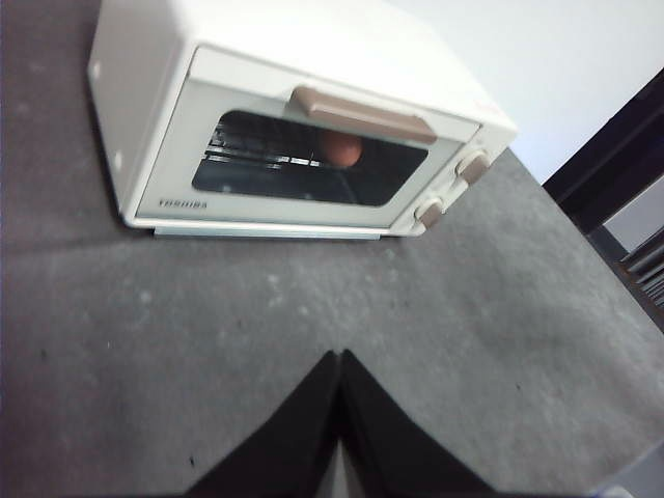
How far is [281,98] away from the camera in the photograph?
1.123 ft

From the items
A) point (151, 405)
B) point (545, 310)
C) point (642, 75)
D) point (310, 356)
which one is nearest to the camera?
point (151, 405)

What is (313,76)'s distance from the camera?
13.25 inches

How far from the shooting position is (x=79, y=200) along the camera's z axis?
410mm

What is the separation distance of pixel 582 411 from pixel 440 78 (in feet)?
1.46

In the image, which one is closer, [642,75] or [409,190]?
[409,190]

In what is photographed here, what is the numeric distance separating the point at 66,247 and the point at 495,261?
57.8 cm

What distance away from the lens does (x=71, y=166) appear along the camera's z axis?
0.43 meters

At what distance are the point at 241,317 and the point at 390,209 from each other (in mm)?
215

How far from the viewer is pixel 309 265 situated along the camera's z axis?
0.51m

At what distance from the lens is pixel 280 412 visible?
0.09m

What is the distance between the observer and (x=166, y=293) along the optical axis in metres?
0.40

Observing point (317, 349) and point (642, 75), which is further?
point (642, 75)

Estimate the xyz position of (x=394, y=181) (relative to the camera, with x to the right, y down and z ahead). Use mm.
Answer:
(57, -72, 493)

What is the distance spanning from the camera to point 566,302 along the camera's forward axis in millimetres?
766

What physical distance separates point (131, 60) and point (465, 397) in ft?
1.46

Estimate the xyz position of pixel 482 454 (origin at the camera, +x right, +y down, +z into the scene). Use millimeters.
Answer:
(140, 202, 465)
